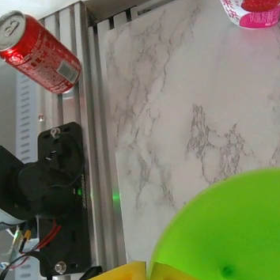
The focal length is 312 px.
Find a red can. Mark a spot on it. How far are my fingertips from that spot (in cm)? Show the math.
Where the fingertips would meet: pixel (146, 279), depth ≈ 9.3 cm
Red can: pixel (36, 42), depth ≈ 37.2 cm
Forward = object depth − fingertip depth = 37.2 − 9.3 = 27.9 cm
Right of the fingertips ≈ -13.0 cm
Down from the fingertips ≈ -17.7 cm
Straight-line distance = √(forward² + right² + down²) = √(27.9² + (-13.0)² + (-17.7)²) = 35.5 cm
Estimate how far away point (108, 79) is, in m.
0.439
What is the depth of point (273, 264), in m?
0.114
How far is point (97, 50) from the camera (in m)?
0.472
